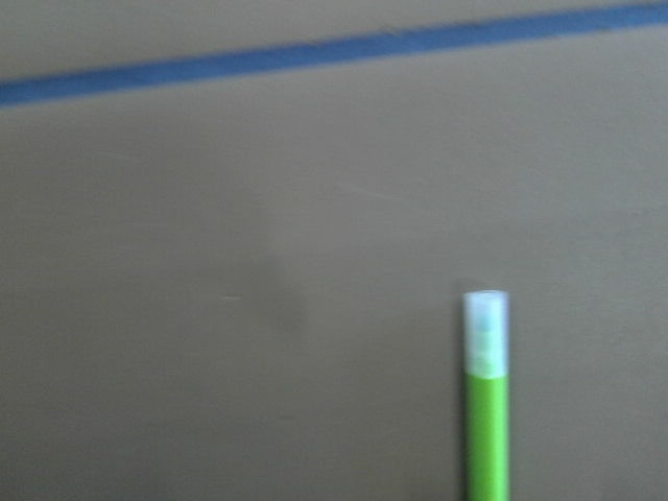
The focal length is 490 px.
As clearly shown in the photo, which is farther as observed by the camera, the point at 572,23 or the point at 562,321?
the point at 562,321

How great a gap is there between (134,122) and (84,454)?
16.8cm

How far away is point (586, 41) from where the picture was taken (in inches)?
8.80

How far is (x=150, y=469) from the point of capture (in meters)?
0.25

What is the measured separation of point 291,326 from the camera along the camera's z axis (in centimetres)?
23.9

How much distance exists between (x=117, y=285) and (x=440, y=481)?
19.3 cm

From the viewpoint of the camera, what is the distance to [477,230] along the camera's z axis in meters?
0.24

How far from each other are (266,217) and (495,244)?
11.2 cm

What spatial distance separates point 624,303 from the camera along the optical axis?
0.805 feet

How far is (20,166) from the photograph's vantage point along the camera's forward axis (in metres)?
0.22

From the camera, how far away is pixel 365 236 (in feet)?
0.77

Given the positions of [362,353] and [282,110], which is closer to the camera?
[282,110]

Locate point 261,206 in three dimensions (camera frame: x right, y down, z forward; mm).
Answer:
(-35, -22, 229)

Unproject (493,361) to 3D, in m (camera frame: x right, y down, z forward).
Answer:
(0.080, 0.055, 0.245)

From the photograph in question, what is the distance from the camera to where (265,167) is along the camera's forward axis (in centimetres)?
22.6

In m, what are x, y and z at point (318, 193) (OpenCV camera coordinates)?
(-0.007, -0.028, 0.229)

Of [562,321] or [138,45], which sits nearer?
[138,45]

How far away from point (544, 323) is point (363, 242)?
3.98 inches

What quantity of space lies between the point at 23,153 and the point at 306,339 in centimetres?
15.7

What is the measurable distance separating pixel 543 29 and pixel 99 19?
0.20 metres

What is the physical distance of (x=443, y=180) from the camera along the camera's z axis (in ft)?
0.76
